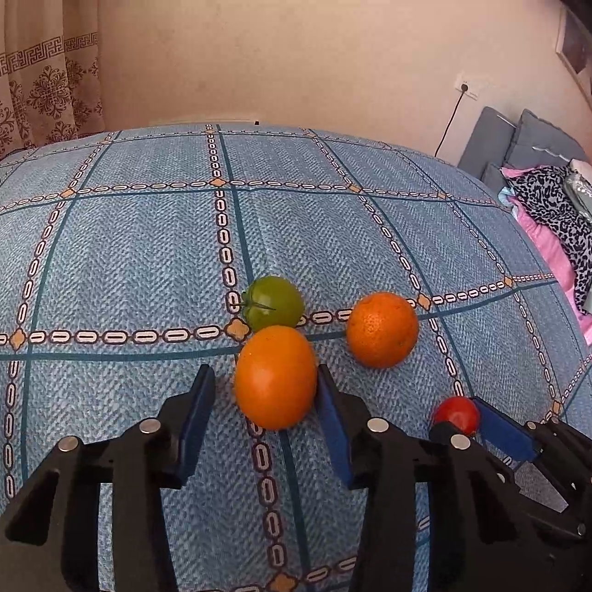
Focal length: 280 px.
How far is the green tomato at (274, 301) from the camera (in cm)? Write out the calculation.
Physical size ≈ 2.9 cm
Edge pixels: (241, 306), (302, 298)
Size in pixels = √((302 - 241)² + (306 - 298)²) = 62 px
Depth = focal length · physical size / size in pixels = 280 · 2.9 / 62 = 13.1 cm
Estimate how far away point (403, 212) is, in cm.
23.0
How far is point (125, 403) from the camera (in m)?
0.11
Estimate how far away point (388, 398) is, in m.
0.13
